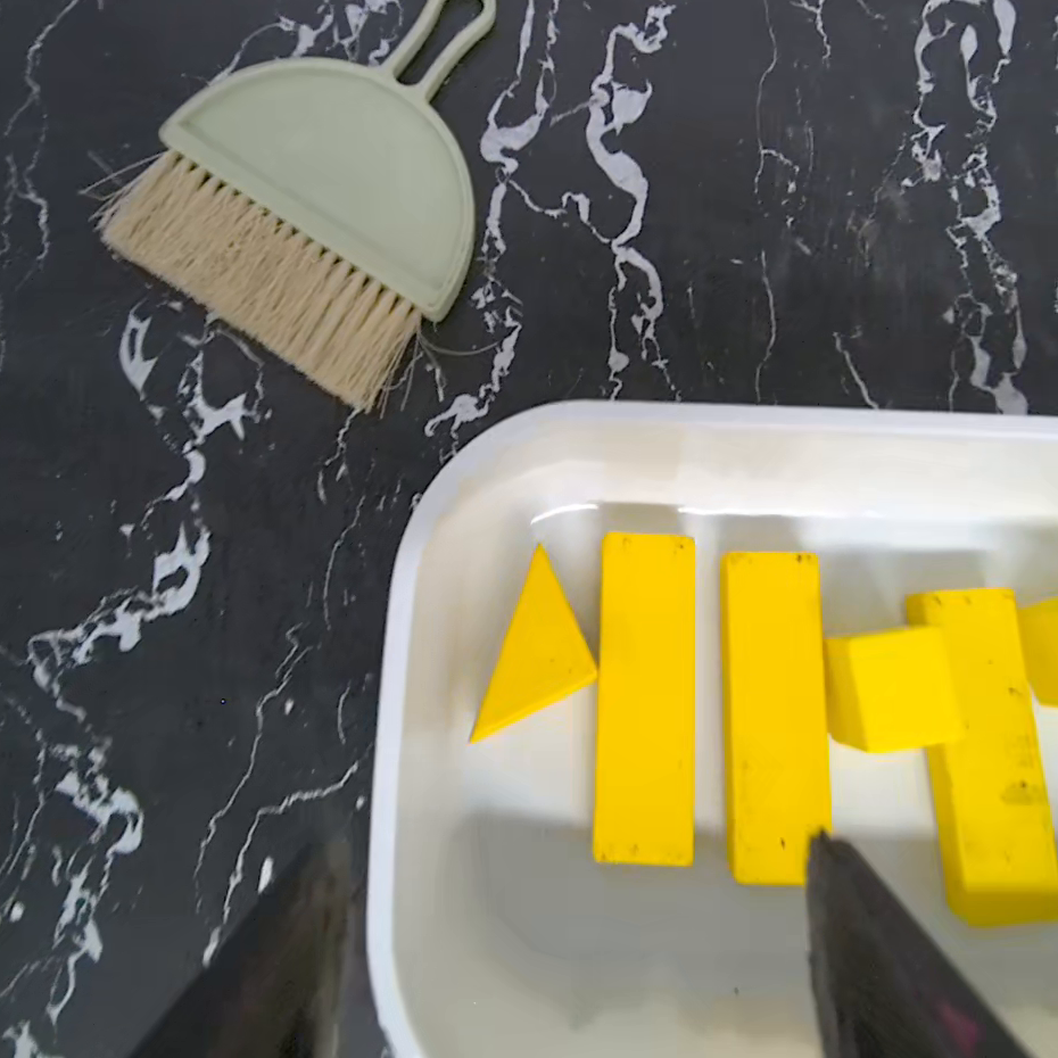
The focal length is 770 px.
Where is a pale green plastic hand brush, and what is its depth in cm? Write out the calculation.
Position in the image: (297, 209)
Endpoints: (234, 74), (472, 230)
Size in the image = sqrt((472 - 234)**2 + (230 - 74)**2) = 285 px
Actual size ~ 10.5 cm
Depth = focal length * actual size / size in the image = 770 * 10.5 / 285 = 28.4 cm
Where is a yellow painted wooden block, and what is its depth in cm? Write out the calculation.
Position in the image: (767, 585)
Endpoints: (725, 720), (826, 716)
Size in the image = sqrt((826 - 725)**2 + (720 - 716)**2) = 101 px
Actual size ~ 3.1 cm
Depth = focal length * actual size / size in the image = 770 * 3.1 / 101 = 23.6 cm
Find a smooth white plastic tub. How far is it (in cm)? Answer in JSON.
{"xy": [593, 1001], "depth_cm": 21.8}
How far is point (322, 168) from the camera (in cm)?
27.6
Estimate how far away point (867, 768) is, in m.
0.242
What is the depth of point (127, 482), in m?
0.258
